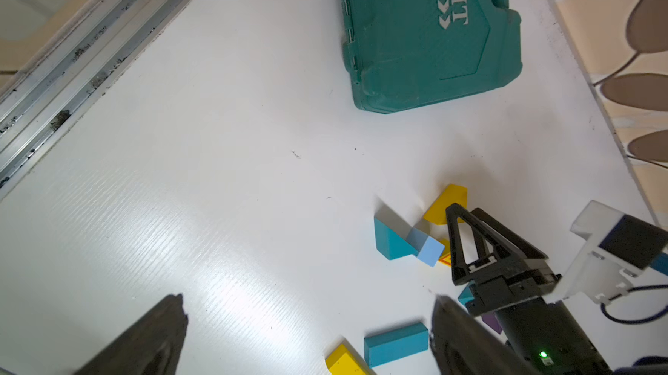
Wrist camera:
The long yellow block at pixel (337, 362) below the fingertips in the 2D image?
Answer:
yes
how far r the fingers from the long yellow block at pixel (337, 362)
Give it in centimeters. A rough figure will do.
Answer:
28 cm
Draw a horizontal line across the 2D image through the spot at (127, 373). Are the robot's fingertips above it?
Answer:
yes
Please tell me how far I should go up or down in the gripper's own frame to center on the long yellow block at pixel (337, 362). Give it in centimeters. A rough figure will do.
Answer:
25 cm down
